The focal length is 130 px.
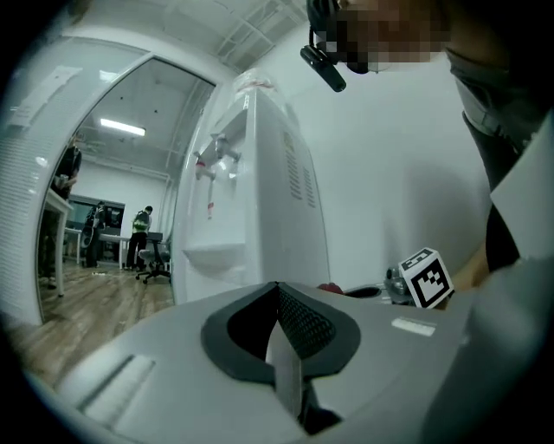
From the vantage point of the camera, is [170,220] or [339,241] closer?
[339,241]

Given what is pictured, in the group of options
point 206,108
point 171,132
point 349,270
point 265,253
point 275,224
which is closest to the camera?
point 265,253

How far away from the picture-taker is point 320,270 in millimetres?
306

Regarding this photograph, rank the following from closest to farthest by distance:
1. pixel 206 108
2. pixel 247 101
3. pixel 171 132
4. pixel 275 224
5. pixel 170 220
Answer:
pixel 275 224 → pixel 247 101 → pixel 206 108 → pixel 171 132 → pixel 170 220

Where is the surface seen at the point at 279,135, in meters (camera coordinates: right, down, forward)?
(0.003, -0.191, 0.265)

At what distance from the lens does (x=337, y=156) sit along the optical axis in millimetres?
382

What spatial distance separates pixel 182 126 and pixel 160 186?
1934mm

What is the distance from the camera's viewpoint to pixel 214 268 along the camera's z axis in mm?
209

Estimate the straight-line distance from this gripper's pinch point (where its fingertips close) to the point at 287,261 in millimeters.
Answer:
92

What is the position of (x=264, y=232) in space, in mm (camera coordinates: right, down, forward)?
(-17, 16, 170)

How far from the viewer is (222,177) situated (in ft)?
0.98

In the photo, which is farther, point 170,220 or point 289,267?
point 170,220

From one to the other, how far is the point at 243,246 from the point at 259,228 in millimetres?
35

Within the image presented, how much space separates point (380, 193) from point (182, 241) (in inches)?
35.31

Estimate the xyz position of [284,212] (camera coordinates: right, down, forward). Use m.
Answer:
(0.011, -0.013, 0.219)

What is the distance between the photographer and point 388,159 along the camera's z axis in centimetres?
28.0

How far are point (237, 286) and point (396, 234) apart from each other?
370mm

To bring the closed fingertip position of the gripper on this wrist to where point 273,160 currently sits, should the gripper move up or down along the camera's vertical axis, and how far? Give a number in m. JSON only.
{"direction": "up", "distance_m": 0.161}

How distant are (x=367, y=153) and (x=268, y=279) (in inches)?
16.71

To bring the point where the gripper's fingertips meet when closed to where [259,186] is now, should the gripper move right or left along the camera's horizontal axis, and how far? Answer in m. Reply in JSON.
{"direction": "left", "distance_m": 0.034}

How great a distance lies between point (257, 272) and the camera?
0.508 ft

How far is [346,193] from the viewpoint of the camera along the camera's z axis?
35.7cm

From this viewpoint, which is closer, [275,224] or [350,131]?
[275,224]

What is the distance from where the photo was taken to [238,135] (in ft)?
0.91

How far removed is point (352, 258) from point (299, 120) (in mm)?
602

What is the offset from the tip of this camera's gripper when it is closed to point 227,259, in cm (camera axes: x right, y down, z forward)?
(-8.2, 0.4, 7.1)

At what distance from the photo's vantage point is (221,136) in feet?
0.78
